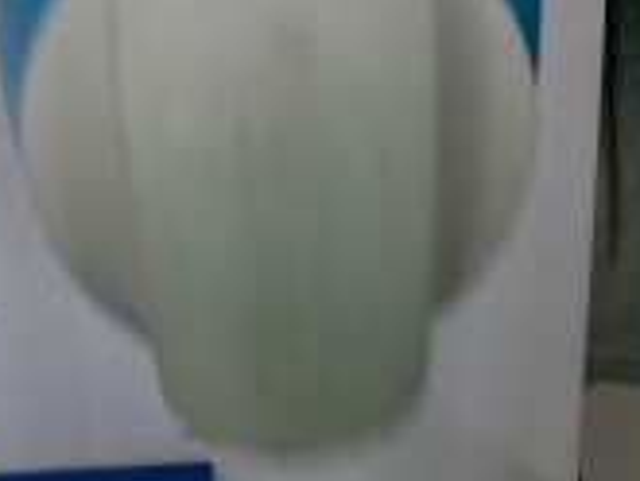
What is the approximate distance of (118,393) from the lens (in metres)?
0.305

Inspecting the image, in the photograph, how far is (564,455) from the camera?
338 millimetres

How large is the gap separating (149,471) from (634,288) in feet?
0.722

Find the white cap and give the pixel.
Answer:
(273, 168)

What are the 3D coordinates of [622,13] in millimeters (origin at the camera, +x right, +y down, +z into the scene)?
(127, -97, 374)

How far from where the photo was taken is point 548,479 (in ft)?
1.119

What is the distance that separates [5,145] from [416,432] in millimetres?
184

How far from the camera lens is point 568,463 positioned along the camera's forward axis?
339mm

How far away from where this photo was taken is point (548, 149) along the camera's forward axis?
29.5 cm

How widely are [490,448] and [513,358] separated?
0.124 feet

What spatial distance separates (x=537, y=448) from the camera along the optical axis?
33.5cm

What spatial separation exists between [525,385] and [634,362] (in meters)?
0.095

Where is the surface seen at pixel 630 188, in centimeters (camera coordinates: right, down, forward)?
(13.1, -2.3, 38.1)

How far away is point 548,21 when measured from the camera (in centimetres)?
28.0

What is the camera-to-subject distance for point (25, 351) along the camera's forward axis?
0.967 feet
